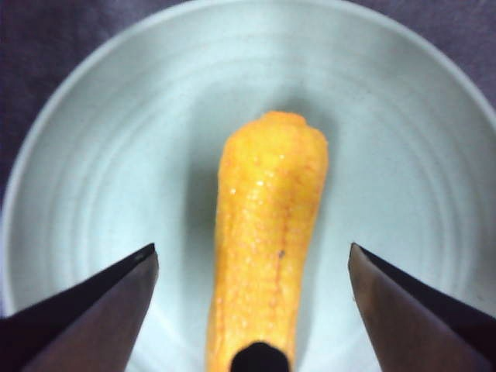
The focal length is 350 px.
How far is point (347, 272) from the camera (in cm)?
11.9
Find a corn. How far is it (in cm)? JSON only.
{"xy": [267, 233], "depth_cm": 11.6}
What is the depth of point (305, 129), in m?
0.12
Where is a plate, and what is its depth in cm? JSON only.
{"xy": [94, 155], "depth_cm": 14.4}
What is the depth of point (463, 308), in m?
0.08
